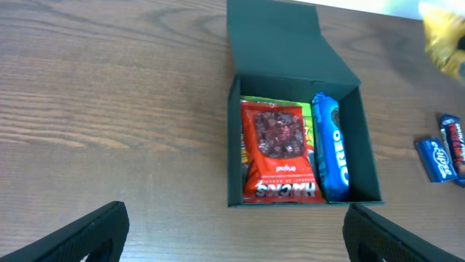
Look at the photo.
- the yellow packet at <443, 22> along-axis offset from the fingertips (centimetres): 31.2
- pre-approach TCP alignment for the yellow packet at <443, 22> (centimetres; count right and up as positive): [+30.9, +6.5]
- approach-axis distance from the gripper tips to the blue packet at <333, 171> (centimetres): 22.1
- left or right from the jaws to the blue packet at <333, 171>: right
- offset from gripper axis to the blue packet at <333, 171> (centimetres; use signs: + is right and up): [+14.9, -13.7]
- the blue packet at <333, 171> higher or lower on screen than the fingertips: higher
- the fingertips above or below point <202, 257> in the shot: above
